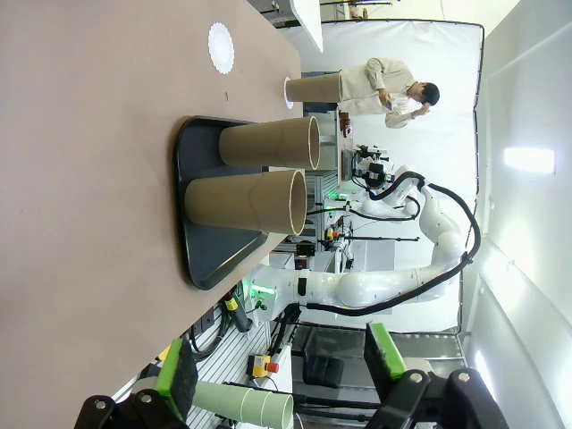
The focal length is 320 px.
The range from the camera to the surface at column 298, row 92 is 89.1 centimeters.
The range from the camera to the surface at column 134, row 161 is 34.3 centimeters.
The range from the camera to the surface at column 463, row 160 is 300.9 centimeters.
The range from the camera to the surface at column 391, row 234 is 323.1 centimeters.
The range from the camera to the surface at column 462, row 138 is 293.6 centimeters.
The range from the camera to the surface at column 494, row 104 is 297.6 centimeters.
